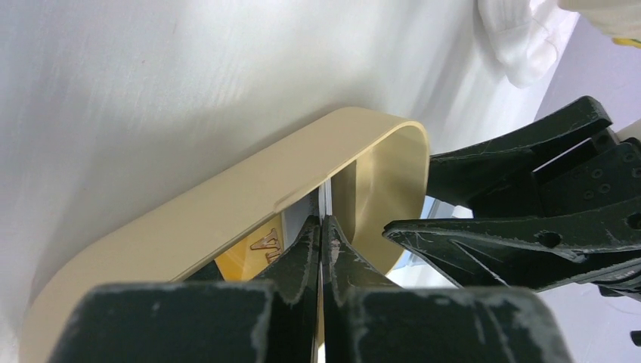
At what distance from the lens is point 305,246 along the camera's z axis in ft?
0.34

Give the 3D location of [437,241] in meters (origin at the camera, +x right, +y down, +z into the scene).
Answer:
(0.062, 0.033, 0.182)

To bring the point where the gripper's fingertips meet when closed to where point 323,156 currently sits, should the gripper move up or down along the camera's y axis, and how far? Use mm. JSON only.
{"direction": "up", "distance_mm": 29}

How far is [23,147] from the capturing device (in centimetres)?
8.8

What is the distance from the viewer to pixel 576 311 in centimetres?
60.3

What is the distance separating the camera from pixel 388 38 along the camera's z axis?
0.624 feet

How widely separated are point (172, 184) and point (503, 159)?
0.18 meters

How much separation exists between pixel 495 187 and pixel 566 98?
0.59 metres

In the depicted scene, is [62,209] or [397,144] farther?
[397,144]

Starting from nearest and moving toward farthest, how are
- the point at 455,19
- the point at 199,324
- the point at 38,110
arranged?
1. the point at 199,324
2. the point at 38,110
3. the point at 455,19

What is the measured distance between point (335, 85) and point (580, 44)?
71.8 cm

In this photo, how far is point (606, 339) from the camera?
57.5cm

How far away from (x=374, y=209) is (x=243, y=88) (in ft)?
0.41

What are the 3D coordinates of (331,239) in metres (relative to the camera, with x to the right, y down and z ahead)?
(0.002, 0.019, 0.111)

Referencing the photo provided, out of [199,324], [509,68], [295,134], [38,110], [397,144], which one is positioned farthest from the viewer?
[509,68]

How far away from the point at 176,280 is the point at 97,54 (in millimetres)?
68

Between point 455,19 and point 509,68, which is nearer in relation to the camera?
point 455,19

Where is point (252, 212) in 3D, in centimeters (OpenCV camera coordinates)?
(-2.4, 1.0, 10.7)

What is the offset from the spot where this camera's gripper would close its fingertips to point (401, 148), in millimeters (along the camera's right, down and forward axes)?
(46, -38, 42)

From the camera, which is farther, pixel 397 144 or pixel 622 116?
pixel 622 116

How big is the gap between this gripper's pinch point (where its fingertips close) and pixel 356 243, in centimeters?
7.4

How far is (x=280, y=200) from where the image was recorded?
11.0cm

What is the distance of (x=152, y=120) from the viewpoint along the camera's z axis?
110 millimetres

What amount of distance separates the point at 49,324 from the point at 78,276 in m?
0.01

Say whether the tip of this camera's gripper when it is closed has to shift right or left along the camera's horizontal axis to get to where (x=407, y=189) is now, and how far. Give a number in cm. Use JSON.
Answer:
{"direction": "right", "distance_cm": 5.3}

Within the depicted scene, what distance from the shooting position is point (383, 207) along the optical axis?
0.711 ft

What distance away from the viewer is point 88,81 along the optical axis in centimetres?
9.3
